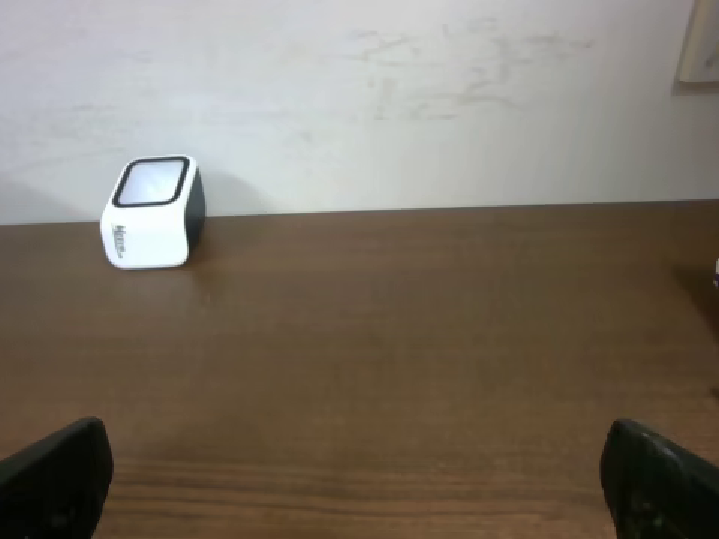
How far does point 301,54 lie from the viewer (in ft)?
1.79

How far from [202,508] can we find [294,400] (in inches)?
3.67

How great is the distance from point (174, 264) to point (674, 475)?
51.4 cm

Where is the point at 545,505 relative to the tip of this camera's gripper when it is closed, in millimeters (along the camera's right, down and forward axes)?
(104, 94, 172)

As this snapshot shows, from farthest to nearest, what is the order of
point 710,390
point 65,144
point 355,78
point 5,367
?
point 65,144
point 355,78
point 5,367
point 710,390

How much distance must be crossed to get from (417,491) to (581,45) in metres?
0.50

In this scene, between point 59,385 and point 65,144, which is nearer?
point 59,385

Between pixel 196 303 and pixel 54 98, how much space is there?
34.0 cm

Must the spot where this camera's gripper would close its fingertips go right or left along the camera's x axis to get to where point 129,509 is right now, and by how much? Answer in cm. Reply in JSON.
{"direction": "left", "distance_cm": 13.0}

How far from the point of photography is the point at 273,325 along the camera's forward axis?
0.42 metres

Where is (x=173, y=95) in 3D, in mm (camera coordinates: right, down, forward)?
(-222, -208, 570)

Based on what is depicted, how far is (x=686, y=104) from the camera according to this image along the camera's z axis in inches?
21.93

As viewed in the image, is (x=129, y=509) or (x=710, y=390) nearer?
(x=129, y=509)

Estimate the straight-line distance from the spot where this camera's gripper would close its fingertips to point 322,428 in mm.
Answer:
238

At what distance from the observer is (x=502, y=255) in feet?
1.68

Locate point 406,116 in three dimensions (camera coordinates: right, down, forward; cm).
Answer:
(5.5, -18.2, 57.5)

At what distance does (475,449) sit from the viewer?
0.985 ft

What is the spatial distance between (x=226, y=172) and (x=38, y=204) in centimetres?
26.9

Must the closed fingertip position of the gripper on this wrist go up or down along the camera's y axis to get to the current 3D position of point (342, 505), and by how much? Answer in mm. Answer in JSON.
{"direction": "down", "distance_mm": 98}

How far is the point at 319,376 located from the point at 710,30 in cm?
53.5

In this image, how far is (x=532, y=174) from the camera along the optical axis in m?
0.60

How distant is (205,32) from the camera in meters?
0.54

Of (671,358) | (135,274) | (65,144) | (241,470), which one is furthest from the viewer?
(65,144)

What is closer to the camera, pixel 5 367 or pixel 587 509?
pixel 587 509

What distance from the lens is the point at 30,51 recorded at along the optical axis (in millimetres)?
550

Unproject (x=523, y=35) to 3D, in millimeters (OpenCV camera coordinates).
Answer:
(178, -256, 530)

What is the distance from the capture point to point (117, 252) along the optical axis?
510 millimetres
